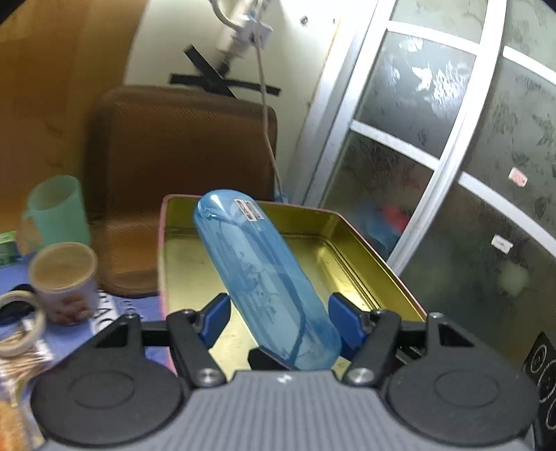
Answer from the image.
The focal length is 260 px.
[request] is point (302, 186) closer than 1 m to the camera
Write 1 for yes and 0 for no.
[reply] 1
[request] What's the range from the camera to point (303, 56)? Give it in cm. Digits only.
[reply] 44
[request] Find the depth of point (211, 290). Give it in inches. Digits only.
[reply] 12
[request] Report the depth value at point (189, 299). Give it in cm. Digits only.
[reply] 28
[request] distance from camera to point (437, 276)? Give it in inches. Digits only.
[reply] 16
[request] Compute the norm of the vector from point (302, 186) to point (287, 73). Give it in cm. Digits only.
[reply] 28
